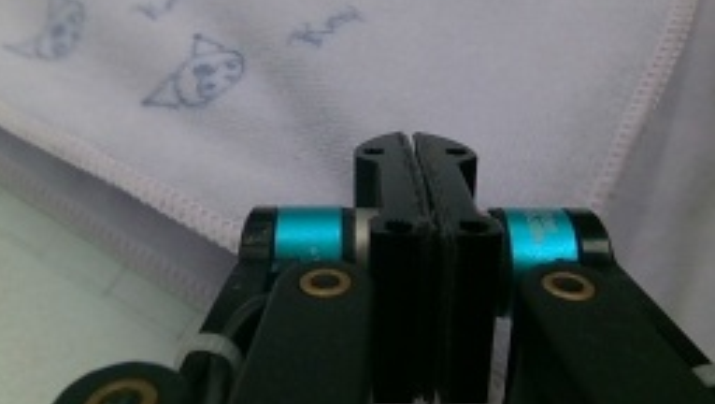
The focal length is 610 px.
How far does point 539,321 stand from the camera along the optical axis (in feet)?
0.22

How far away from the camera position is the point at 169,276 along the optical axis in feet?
0.53

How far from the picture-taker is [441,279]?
84 mm

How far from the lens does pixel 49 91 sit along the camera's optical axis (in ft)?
0.60

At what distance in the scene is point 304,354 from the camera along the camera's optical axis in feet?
0.20

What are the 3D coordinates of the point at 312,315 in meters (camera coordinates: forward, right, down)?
(0.068, -0.005, 0.012)

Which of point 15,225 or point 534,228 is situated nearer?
point 534,228

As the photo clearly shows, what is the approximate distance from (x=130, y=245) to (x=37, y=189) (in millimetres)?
35

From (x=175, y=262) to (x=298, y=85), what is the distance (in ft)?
0.20

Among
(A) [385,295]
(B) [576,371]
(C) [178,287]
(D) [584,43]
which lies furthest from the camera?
(D) [584,43]

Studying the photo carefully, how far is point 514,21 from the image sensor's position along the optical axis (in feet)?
0.61

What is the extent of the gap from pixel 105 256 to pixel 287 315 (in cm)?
11.3

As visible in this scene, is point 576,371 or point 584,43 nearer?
point 576,371

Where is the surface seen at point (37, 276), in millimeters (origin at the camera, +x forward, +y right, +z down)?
(161, -84, 19)

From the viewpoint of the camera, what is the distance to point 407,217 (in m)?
0.09

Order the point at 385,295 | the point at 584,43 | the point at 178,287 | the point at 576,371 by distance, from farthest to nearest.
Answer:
the point at 584,43 → the point at 178,287 → the point at 385,295 → the point at 576,371

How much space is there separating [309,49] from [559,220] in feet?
0.36

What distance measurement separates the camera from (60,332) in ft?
0.51

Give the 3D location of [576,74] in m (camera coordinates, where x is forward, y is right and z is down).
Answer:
(0.175, 0.064, -0.037)

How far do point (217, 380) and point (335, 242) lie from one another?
0.03 m

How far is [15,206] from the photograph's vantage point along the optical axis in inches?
6.73

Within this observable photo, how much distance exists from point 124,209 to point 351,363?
0.416 ft

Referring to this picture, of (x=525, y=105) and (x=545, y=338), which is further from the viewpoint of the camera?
(x=525, y=105)
